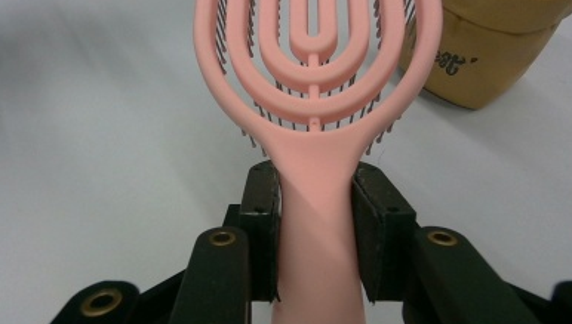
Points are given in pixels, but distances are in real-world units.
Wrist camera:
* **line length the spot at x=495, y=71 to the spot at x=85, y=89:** 29 cm
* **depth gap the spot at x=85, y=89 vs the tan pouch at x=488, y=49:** 7 cm
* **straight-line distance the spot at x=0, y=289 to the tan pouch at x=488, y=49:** 29 cm
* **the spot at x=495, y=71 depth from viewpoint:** 19 cm
